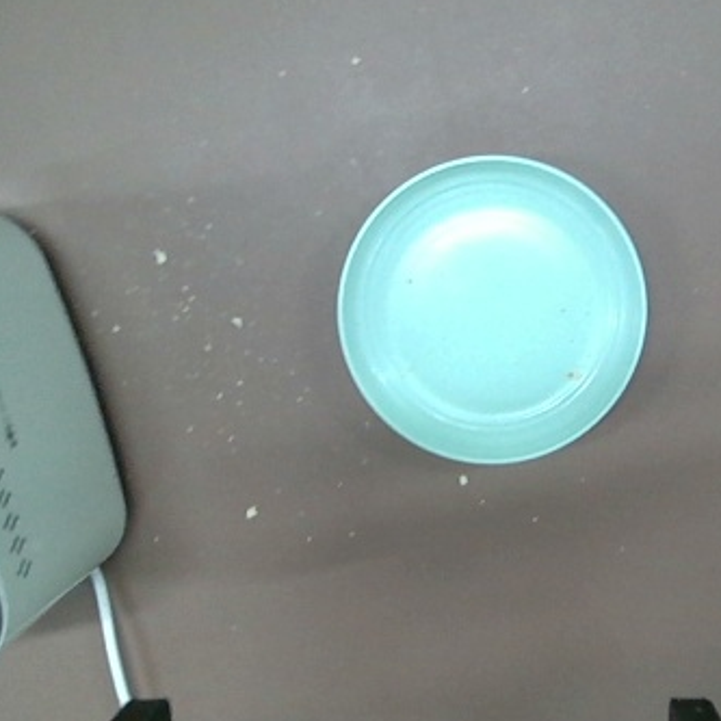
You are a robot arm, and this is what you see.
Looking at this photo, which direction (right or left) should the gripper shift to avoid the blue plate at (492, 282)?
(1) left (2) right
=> (1) left
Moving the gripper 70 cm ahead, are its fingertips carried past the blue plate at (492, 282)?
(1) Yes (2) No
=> (1) Yes
